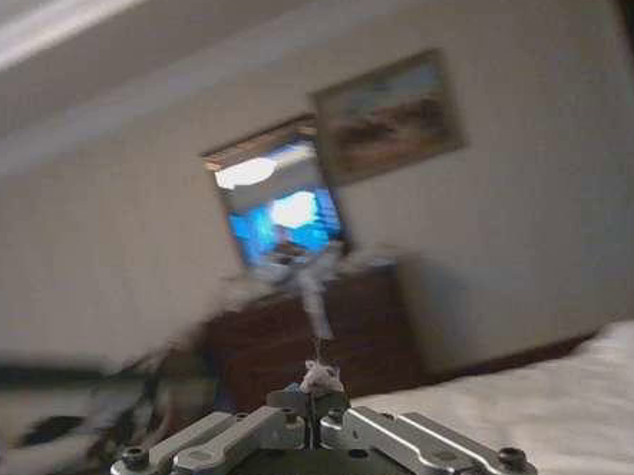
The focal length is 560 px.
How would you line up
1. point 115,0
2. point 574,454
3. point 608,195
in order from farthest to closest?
point 608,195
point 115,0
point 574,454

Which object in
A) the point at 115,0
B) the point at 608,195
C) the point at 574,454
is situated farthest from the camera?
the point at 608,195

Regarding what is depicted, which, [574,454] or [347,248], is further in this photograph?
[347,248]

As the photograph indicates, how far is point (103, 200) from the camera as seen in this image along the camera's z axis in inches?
151.38

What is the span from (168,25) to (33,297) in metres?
2.22

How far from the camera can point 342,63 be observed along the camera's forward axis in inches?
141.55

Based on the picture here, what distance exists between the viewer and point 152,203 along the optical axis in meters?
3.80

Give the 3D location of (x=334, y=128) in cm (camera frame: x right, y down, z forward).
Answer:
(10.8, -68.7, 361.8)

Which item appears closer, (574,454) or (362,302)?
(574,454)

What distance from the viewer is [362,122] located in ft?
11.80

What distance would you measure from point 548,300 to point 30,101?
338.5 cm

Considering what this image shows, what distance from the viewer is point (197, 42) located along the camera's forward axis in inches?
135.44

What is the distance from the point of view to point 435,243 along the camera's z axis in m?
3.58

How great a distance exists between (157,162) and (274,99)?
904 millimetres

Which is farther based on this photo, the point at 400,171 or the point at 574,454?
the point at 400,171

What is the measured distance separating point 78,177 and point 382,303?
7.565 ft

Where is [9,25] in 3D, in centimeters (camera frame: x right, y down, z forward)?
(-151.6, -105.0, 270.4)

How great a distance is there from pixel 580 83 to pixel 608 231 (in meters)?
0.88

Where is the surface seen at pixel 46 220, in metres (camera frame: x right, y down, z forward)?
(-1.947, -0.126, 3.912)

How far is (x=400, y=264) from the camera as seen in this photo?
3599mm

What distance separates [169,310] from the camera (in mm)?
3828

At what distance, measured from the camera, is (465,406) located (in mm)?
1428

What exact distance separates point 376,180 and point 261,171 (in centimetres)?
74.2
